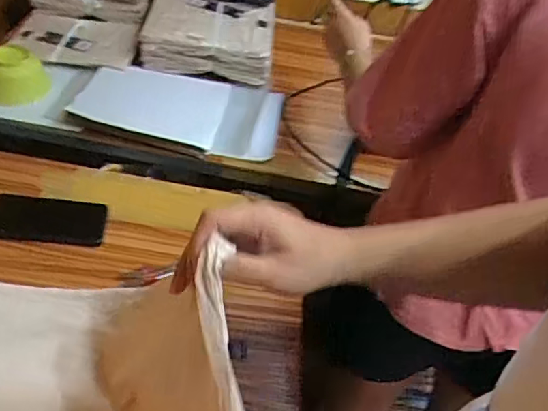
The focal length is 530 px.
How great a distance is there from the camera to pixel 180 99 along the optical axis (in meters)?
1.063

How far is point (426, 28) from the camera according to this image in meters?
0.600

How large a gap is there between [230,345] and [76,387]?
259 mm

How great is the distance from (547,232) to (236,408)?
0.899ft

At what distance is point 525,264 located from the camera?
0.454m

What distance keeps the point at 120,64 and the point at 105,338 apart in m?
0.611

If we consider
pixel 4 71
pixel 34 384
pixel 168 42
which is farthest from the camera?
pixel 168 42

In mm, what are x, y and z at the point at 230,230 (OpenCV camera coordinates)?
(-35, 20, 410)

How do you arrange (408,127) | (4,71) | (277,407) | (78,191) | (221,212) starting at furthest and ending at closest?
(4,71)
(78,191)
(408,127)
(277,407)
(221,212)

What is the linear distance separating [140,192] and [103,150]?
16.8cm

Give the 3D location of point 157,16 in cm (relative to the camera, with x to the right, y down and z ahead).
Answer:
(-22.6, -36.7, 101.1)

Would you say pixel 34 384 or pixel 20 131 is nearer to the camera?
pixel 34 384

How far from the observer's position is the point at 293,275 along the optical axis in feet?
1.394

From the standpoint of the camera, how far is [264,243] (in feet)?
1.379

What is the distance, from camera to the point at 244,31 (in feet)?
3.489

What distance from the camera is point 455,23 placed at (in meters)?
0.572

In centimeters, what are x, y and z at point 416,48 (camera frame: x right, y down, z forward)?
(15.3, -17.2, 61.3)

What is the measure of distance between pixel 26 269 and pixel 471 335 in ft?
1.951

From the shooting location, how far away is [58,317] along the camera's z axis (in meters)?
0.603

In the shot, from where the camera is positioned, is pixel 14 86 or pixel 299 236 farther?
pixel 14 86

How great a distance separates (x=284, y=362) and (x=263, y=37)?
694mm

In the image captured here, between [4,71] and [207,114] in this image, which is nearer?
[4,71]

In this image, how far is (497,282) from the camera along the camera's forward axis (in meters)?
0.462
